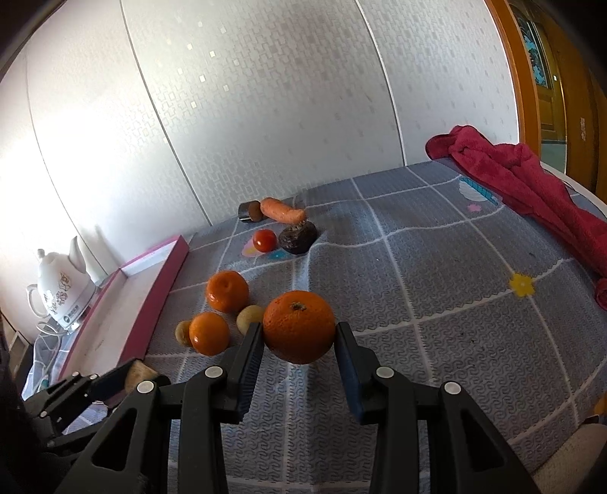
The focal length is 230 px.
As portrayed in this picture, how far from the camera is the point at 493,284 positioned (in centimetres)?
13.9

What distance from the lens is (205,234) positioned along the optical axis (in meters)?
0.40

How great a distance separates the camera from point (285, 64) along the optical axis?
0.27 metres

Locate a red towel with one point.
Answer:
(531, 189)

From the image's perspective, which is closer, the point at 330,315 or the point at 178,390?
the point at 178,390

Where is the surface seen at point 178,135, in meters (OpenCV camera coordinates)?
(-0.212, -0.226, 0.326)

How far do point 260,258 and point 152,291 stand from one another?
0.14 meters

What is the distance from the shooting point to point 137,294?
0.32 metres

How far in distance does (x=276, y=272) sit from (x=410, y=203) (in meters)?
0.19

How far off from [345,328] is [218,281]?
137 mm

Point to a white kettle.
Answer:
(63, 300)

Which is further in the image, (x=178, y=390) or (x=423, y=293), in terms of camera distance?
(x=423, y=293)

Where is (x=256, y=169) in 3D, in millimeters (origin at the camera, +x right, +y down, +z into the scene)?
(-73, -164, 378)

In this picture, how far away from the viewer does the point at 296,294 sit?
11.7cm

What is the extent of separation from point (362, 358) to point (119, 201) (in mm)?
541

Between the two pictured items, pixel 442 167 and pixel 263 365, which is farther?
pixel 442 167

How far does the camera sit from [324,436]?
106 millimetres

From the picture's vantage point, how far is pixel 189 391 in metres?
0.06

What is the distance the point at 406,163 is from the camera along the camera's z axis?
0.38 m
